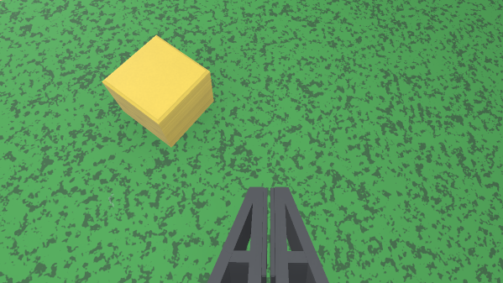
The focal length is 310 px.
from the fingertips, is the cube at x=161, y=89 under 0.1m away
yes

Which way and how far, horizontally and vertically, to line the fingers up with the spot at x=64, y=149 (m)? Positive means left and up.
(0.089, 0.000)

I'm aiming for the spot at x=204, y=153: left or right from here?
left

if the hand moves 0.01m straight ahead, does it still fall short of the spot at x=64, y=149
yes

